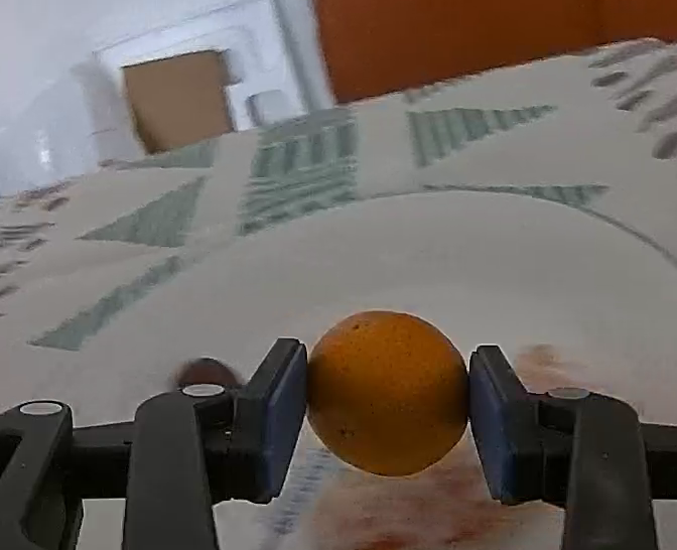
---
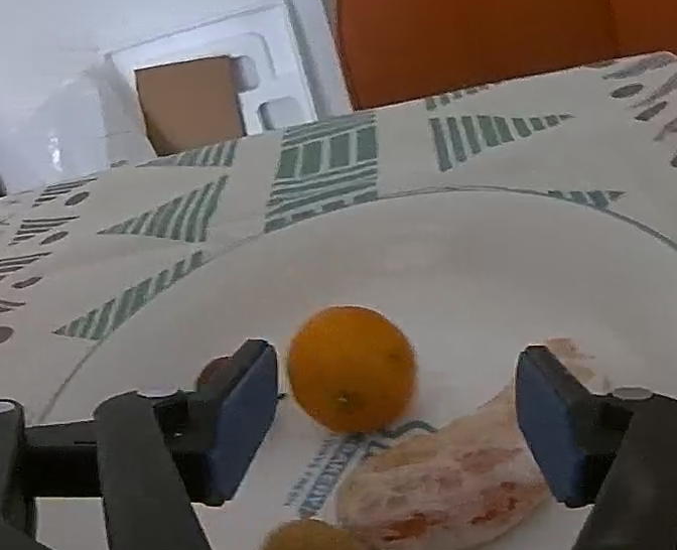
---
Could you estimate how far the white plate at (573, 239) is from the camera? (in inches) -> 9.2
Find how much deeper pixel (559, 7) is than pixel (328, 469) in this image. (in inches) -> 15.3
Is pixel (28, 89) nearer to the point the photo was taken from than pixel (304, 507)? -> No.
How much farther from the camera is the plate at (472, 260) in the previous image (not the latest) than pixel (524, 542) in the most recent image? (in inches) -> 2.5
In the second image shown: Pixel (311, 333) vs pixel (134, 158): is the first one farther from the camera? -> No.
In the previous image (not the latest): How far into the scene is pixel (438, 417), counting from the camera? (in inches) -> 5.1
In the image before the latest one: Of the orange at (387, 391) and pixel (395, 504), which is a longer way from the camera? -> pixel (395, 504)
